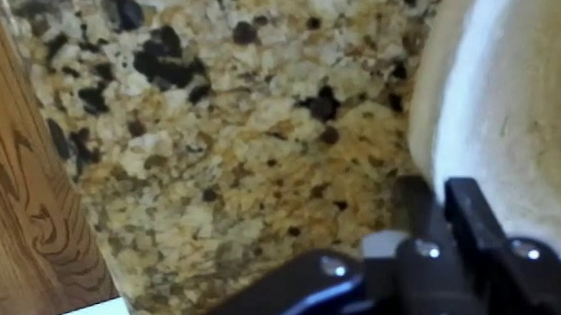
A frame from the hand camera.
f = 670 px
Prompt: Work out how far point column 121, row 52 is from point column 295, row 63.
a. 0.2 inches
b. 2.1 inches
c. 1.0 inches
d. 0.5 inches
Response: b

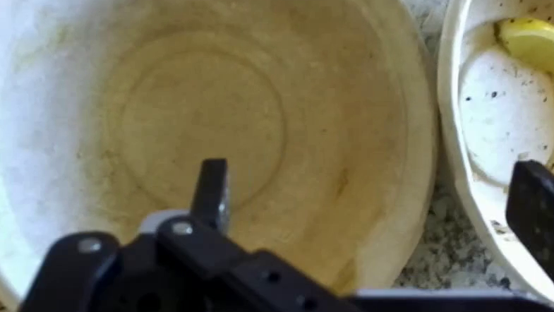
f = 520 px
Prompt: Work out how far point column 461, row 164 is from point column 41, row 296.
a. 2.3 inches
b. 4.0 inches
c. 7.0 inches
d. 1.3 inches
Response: c

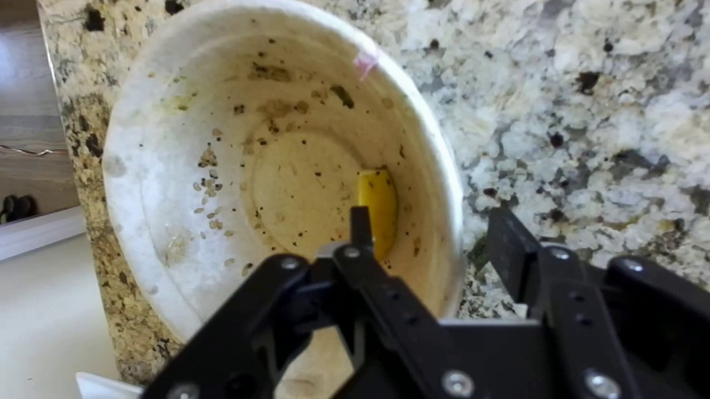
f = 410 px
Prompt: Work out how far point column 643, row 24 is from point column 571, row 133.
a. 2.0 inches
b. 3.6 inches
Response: a

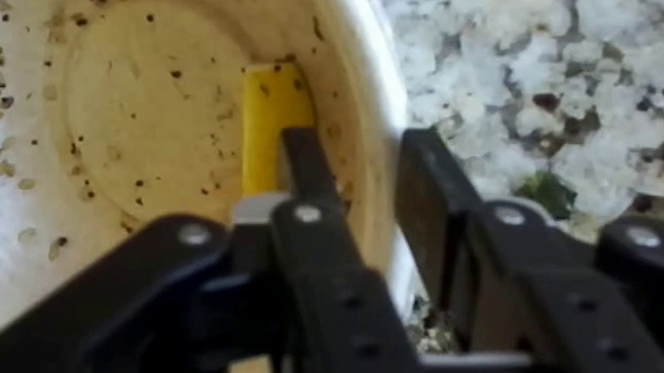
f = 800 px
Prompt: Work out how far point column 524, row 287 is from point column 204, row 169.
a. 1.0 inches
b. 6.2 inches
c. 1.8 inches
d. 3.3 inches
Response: b

